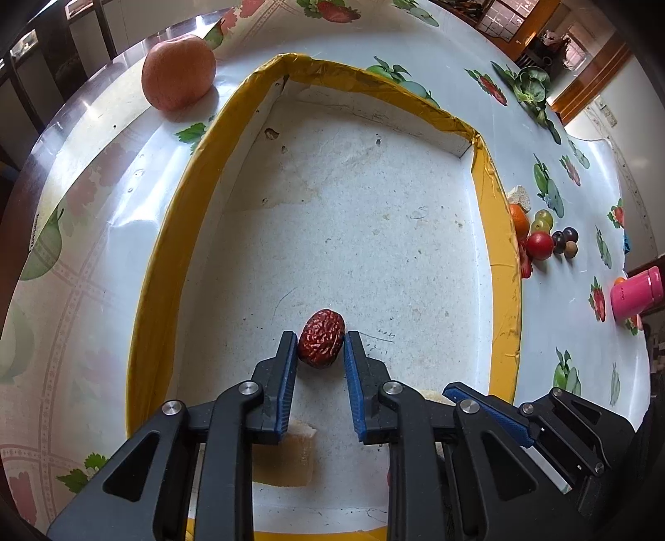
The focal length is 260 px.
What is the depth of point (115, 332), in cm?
11.3
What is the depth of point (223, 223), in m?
0.139
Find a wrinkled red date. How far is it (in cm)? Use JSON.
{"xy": [319, 344], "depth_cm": 11.2}
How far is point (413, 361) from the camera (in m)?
0.137
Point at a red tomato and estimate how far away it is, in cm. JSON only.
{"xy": [539, 245], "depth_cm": 17.8}
